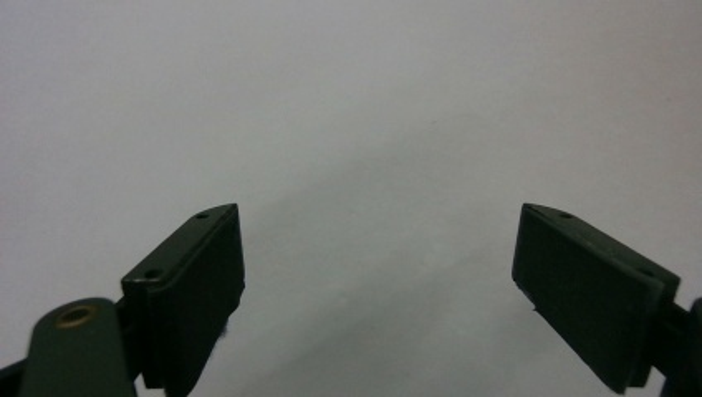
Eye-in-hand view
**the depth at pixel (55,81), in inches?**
8.3in

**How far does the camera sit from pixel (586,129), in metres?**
0.156m

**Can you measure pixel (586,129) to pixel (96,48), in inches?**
11.0in

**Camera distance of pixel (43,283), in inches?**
5.8in

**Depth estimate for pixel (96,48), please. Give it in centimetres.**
22.5cm

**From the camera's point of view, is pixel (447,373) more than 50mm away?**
yes

